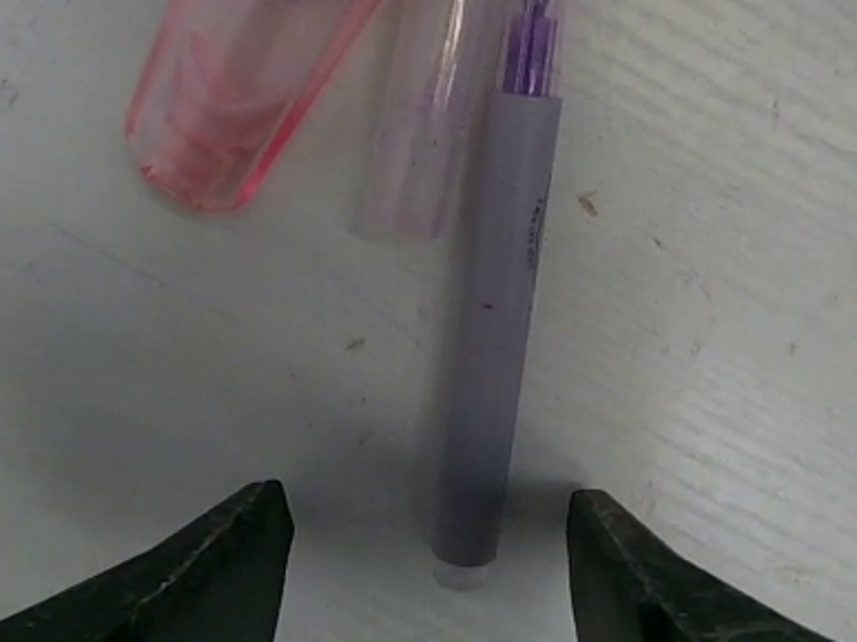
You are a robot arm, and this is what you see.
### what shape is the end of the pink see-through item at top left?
Rounded

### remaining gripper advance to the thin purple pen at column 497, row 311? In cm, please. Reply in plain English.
The forward distance from the fingertips along the tool axis to the thin purple pen at column 497, row 311 is 1.3 cm.

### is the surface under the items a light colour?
Yes, it is

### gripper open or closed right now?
Open

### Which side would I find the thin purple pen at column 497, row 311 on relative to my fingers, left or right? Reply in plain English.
Horizontally, the thin purple pen at column 497, row 311 is offset from the gripper to the right.

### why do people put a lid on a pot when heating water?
A lid traps heat and steam so the water boils faster.

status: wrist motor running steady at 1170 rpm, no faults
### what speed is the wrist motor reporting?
1170 rpm

